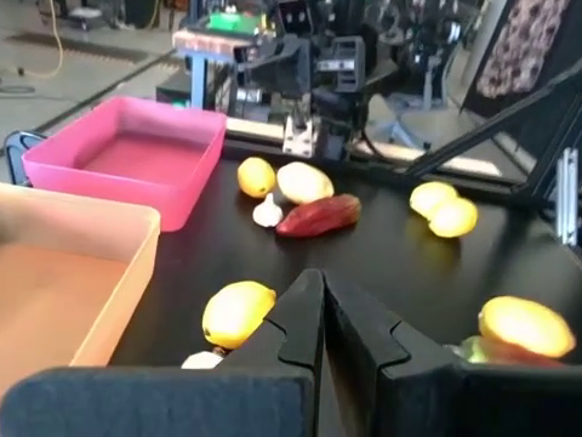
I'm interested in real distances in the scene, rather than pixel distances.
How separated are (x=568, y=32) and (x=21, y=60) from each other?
457.1 centimetres

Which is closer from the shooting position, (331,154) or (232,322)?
(232,322)

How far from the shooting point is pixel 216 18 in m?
1.788

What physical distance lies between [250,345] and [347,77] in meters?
0.426

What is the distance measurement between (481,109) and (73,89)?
142.15 inches

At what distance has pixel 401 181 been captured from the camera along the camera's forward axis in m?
0.660

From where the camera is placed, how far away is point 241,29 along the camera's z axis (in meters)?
1.694

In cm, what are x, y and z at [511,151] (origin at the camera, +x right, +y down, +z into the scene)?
(184.0, -56.2, 327.2)

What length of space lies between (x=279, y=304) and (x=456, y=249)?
49.7 cm

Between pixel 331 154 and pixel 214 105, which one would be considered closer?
pixel 331 154

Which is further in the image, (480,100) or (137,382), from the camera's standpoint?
(480,100)

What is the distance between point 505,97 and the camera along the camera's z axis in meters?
3.457

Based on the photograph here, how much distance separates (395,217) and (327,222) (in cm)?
12.6

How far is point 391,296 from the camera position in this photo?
427 millimetres

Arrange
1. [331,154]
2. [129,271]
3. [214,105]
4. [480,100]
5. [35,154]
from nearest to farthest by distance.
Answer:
[129,271] → [35,154] → [331,154] → [214,105] → [480,100]

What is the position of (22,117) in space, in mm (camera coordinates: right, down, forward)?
(-1810, -682, 2622)

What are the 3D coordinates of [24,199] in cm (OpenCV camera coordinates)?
(-26.0, -1.8, 38.0)

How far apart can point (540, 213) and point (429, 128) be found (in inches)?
117.35

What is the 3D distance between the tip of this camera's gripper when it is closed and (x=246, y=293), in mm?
234

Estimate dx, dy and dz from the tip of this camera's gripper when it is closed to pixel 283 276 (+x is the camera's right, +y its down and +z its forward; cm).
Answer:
(-1.8, 4.3, 32.0)

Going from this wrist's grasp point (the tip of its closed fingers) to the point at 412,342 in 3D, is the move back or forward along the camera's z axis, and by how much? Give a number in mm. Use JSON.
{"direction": "back", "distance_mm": 44}

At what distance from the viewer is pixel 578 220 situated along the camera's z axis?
2.200 feet

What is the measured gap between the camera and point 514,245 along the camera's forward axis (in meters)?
0.555

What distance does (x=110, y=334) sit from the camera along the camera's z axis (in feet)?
0.985

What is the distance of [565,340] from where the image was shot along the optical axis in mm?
351

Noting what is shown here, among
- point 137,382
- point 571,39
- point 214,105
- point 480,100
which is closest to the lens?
point 137,382

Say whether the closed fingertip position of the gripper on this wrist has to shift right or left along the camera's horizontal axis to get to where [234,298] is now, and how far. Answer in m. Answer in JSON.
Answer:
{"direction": "left", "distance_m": 0.057}
